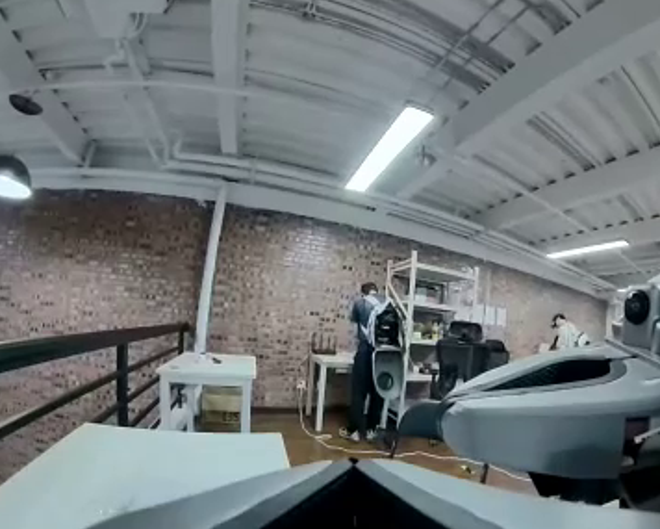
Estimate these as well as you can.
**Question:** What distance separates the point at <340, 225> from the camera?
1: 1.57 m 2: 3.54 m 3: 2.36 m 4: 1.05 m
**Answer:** 2

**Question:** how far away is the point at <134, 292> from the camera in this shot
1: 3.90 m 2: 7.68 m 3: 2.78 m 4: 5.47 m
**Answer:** 3

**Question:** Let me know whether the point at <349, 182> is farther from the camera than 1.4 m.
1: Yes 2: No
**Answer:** 1

